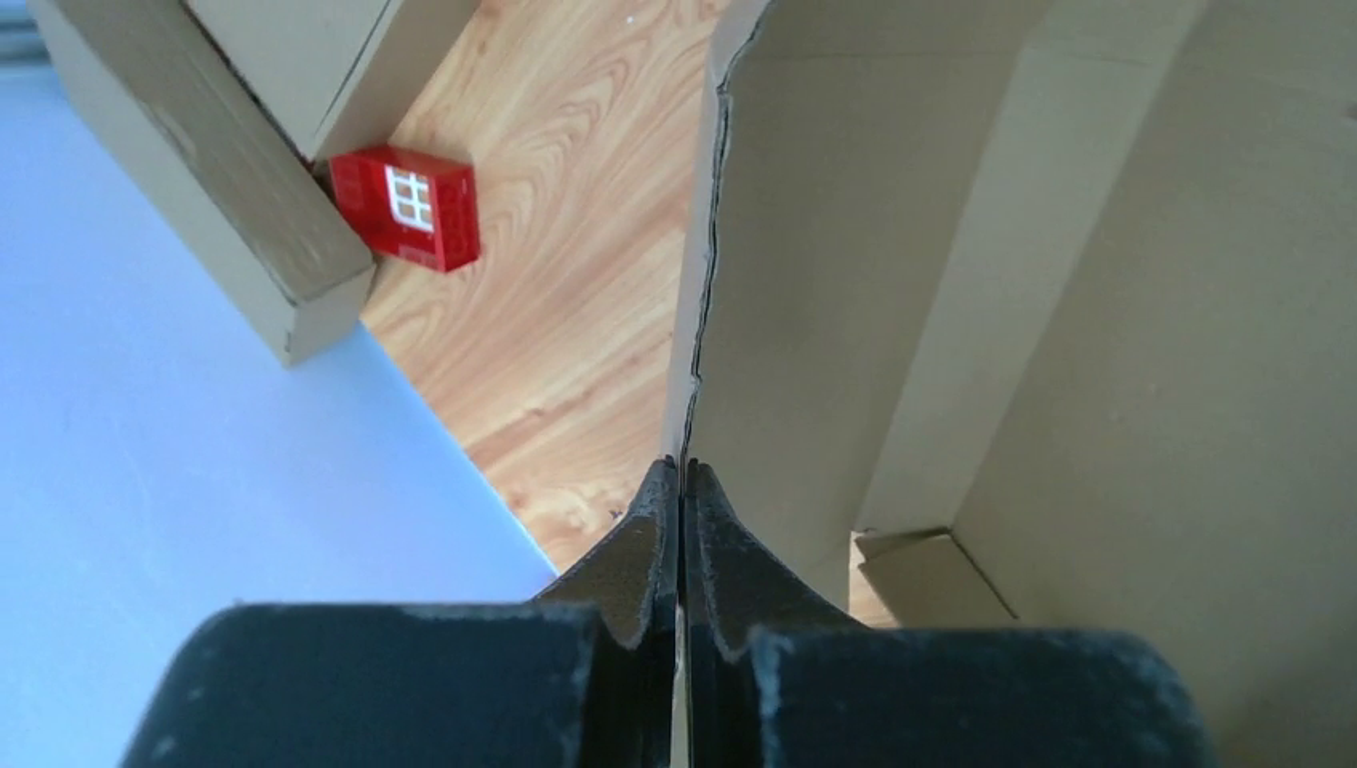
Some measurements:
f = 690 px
Q1. In a vertically flipped version of this photo, is the box at column 1015, row 368 on the left or right?
A1. right

Q2. Which way should a virtual pan shift the view, left or right, so that the red block at column 402, row 191 drifts toward the centre?
A2. left

Q3. To slide the box at column 1015, row 368 to the nearest side edge of the photo, which way should it move, left or right?
A3. right

